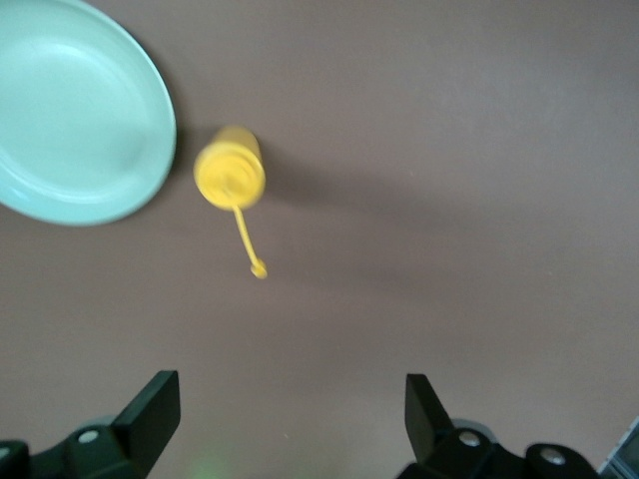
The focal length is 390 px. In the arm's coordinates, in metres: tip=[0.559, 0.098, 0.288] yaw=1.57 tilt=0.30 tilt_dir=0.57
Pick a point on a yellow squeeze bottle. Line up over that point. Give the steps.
Yellow squeeze bottle: pixel (230, 175)
Spot straight below the gripper: (266, 203)
Gap right in the picture ≈ -0.028 m
Gap up in the picture ≈ 0.063 m
Picture right, in the arm's axes = (cos(yaw), sin(yaw)) = (cos(1.57), sin(1.57)) = (0.001, 1.000)
Picture up, in the arm's axes = (-sin(yaw), cos(yaw)) = (-1.000, 0.001)
Move = gap right * picture right + gap up * picture up = -0.028 * (0.001, 1.000) + 0.063 * (-1.000, 0.001) = (-0.063, -0.028) m
New position = tip + move = (0.559, 0.098) + (-0.063, -0.028) = (0.496, 0.070) m
Distance to move = sqrt((-0.063)^2 + (-0.028)^2) = 0.069 m
Lined up before the move (within 0.02 m)? 0.069 >= 0.02, so no
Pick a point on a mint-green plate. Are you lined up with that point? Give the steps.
Mint-green plate: pixel (87, 119)
Spot straight below the gripper: (266, 203)
Gap right in the picture ≈ -0.165 m
Gap up in the picture ≈ 0.095 m
Picture right, in the arm's axes = (cos(yaw), sin(yaw)) = (cos(1.57), sin(1.57)) = (0.001, 1.000)
Picture up, in the arm's axes = (-sin(yaw), cos(yaw)) = (-1.000, 0.001)
Move = gap right * picture right + gap up * picture up = -0.165 * (0.001, 1.000) + 0.095 * (-1.000, 0.001) = (-0.095, -0.165) m
New position = tip + move = (0.559, 0.098) + (-0.095, -0.165) = (0.464, -0.067) m
Distance to move = sqrt((-0.095)^2 + (-0.165)^2) = 0.190 m
Lined up (within 0.02 m)? 0.190 >= 0.02, so no
